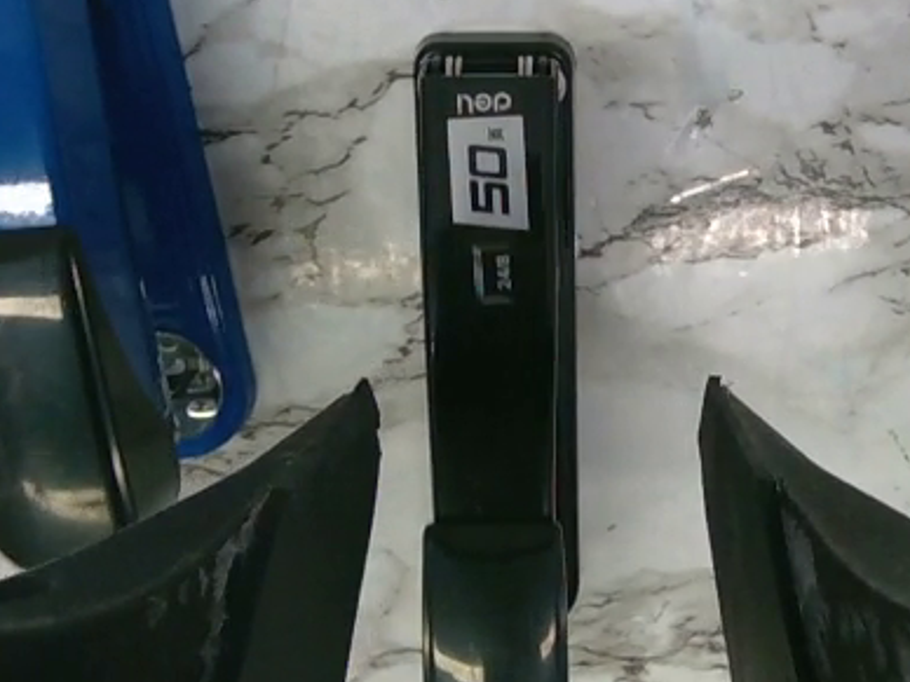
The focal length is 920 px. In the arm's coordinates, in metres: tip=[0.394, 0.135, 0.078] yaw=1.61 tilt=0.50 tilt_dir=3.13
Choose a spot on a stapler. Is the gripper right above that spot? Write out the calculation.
Stapler: pixel (92, 355)
Going straight down, the gripper lands at: (539, 358)
Offset right in the image ≈ -0.074 m
Offset up in the image ≈ 0.008 m
Image right, in the arm's axes = (cos(yaw), sin(yaw)) = (cos(1.61), sin(1.61)) = (-0.039, 0.999)
Image up, in the arm's axes = (-sin(yaw), cos(yaw)) = (-0.999, -0.039)
Move = offset right × image right + offset up × image up = -0.074 × (-0.039, 0.999) + 0.008 × (-0.999, -0.039) = (-0.005, -0.074) m
Goal = tip + move = (0.394, 0.135) + (-0.005, -0.074) = (0.389, 0.061) m
Length of the move = √((-0.005)² + (-0.074)²) = 0.074 m
Lined up (within 0.02 m)? 0.074 ≥ 0.02, so no
